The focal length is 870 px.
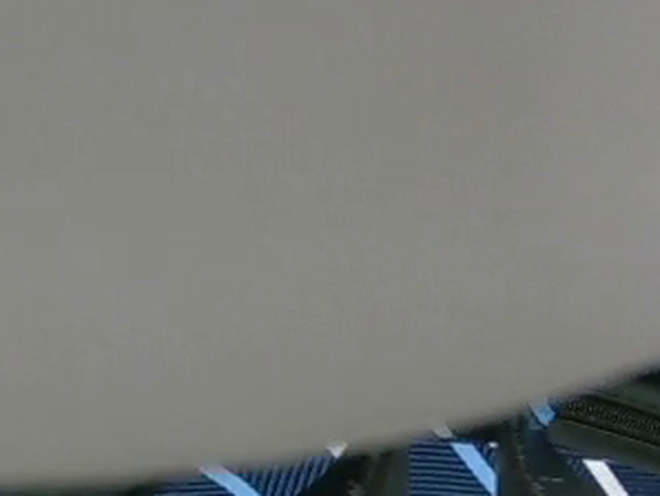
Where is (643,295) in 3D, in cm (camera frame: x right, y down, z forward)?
(5.4, 0.8, 14.3)

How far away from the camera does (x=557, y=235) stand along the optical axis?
0.453 ft

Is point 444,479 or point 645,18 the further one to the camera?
point 444,479

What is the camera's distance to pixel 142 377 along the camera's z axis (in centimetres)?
14.2

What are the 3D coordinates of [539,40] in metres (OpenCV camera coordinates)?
(0.030, -0.030, 0.125)

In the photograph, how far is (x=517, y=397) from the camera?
150 mm

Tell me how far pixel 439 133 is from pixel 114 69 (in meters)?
0.046

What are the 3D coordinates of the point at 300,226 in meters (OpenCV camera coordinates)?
(-0.004, -0.003, 0.134)

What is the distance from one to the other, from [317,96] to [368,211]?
19 millimetres

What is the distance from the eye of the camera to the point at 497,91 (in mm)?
128

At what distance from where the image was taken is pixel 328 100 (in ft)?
0.418

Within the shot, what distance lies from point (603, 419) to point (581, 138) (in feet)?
0.177

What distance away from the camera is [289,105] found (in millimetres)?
127

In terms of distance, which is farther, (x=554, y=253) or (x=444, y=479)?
(x=444, y=479)

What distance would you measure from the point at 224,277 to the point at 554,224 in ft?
0.173

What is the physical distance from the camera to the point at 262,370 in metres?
0.143

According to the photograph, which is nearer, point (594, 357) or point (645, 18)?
point (645, 18)

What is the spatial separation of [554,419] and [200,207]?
7.3cm

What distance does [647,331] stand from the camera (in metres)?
0.145

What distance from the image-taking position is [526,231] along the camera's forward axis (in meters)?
0.137

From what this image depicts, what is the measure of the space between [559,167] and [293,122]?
4.1 centimetres
